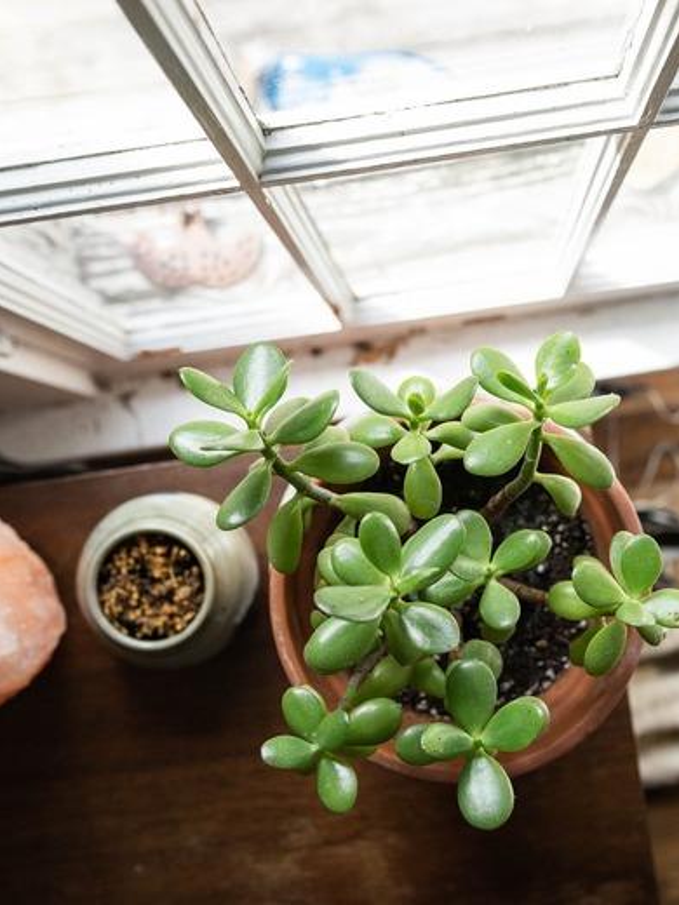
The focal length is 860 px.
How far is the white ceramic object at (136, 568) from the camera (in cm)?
77.5
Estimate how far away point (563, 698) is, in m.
0.700
